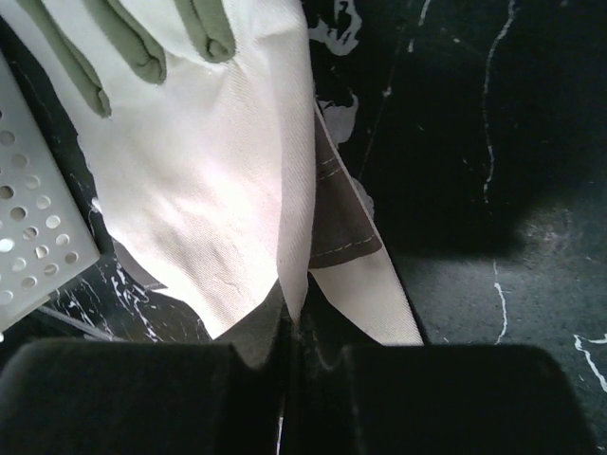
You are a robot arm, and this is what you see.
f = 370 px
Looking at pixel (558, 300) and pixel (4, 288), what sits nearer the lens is pixel (558, 300).
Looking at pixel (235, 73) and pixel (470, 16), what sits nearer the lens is pixel (470, 16).
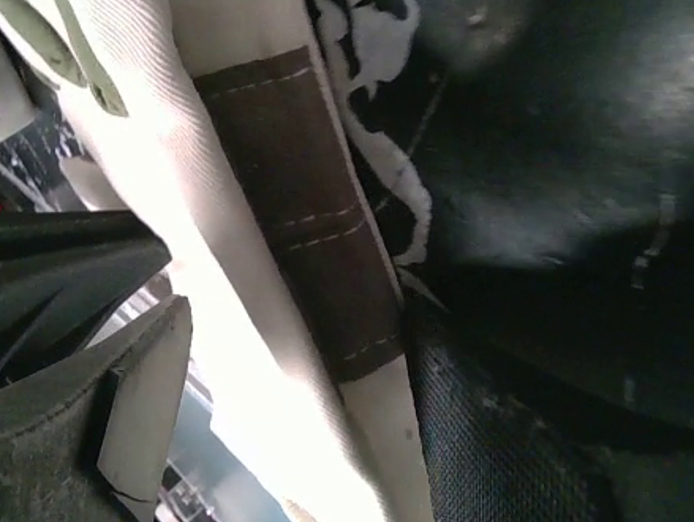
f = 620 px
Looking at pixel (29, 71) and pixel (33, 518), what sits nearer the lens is pixel (33, 518).
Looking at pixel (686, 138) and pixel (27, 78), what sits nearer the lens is pixel (686, 138).
